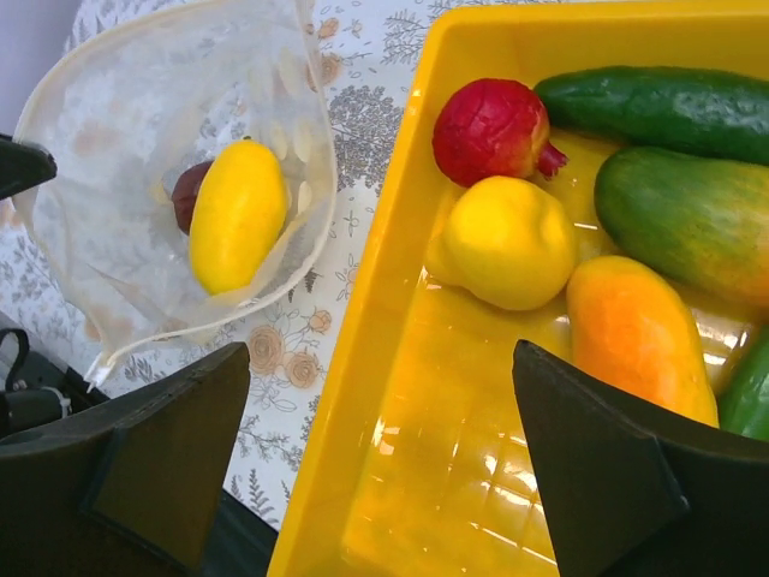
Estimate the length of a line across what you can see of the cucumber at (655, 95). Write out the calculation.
True span ≈ 4.0 cm
Edge pixels: (649, 145), (660, 67)
Span in the image = sqrt((660 - 649)^2 + (145 - 67)^2) = 79 px
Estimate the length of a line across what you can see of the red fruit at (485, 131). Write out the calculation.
True span ≈ 6.5 cm
Edge pixels: (433, 138), (548, 124)
Span in the image = sqrt((548 - 433)^2 + (138 - 124)^2) = 116 px
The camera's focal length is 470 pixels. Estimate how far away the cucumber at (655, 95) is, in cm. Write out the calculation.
Depth = focal length * true span / span in the image = 470 * 4.0 / 79 = 23.8 cm
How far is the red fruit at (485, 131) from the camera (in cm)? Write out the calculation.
Depth = focal length * true span / span in the image = 470 * 6.5 / 116 = 26.3 cm
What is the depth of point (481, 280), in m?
0.248
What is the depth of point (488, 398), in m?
0.294
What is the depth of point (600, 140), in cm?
28.3
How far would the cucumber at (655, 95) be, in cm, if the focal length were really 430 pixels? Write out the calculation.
Depth = focal length * true span / span in the image = 430 * 4.0 / 79 = 21.8 cm
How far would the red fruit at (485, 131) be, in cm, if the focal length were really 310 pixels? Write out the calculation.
Depth = focal length * true span / span in the image = 310 * 6.5 / 116 = 17.4 cm
